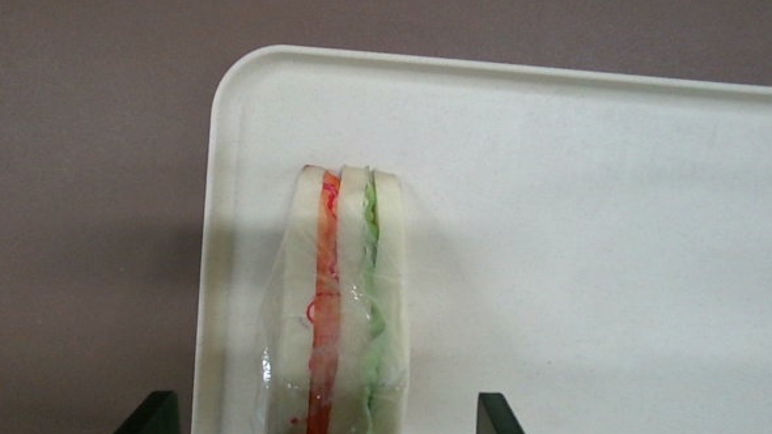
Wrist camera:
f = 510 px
You point straight at the tray located at (597, 215) after moving 12.1 cm right and 5.0 cm up.
Only counting the approach direction, the tray located at (597, 215) is forward of the fingertip plane by 8.7 cm.
